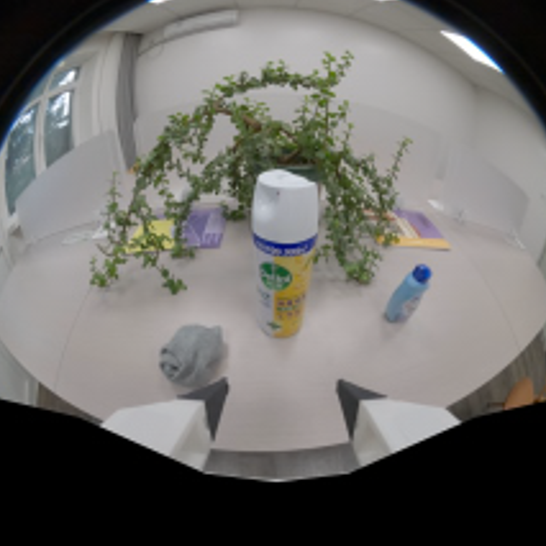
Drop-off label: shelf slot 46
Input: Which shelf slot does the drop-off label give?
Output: Shelf slot 46
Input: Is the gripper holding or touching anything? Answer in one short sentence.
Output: No, the gripper is open and empty.
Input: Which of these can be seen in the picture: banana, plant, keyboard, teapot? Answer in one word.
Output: Plant
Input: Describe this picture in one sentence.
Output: A gripper faces a pale table holding a spray can, a small blue bottle, a crumpled grey cloth and a trailing green plant in a white room.
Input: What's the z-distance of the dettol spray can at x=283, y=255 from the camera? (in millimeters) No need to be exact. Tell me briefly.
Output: 204 millimetres or so.
